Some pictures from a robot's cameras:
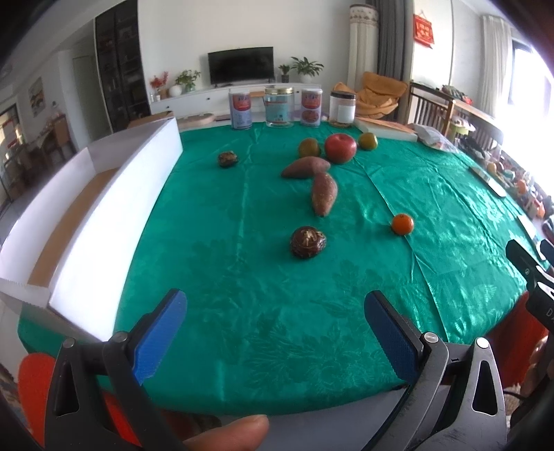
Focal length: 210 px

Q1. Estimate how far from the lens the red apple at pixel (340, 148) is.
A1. 0.39 metres.

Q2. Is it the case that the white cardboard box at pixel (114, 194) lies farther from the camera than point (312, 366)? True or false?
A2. True.

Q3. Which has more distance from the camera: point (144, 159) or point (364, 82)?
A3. Point (364, 82).

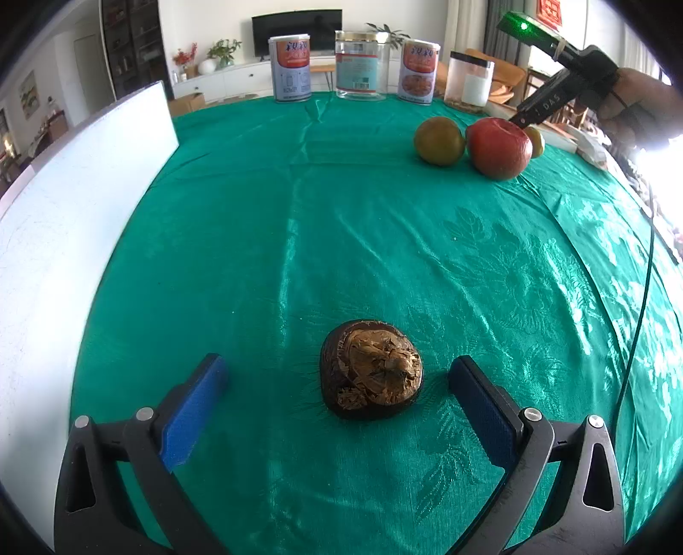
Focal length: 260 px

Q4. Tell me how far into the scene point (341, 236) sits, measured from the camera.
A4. 0.16 metres.

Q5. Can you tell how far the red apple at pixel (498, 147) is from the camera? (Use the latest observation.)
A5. 0.18 metres.

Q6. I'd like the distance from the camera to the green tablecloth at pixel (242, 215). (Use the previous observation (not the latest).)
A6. 0.31 metres.

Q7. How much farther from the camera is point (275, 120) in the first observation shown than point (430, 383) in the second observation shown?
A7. 0.47 metres.

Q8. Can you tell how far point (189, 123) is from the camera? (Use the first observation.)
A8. 2.26 metres.

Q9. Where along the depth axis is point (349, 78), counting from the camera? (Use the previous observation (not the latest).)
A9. 2.22 metres.

